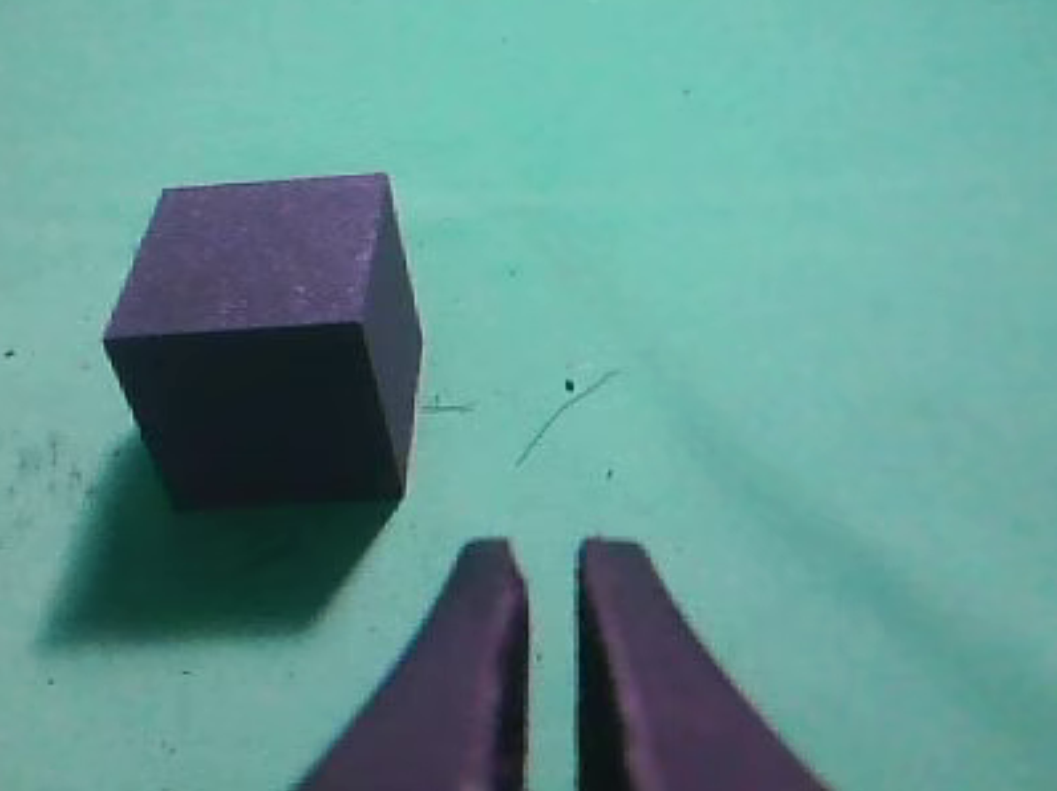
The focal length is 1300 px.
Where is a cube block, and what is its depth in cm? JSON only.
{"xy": [266, 341], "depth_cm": 27.7}
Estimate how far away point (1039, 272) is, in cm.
35.0
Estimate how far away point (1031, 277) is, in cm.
34.8
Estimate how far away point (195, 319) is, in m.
0.279
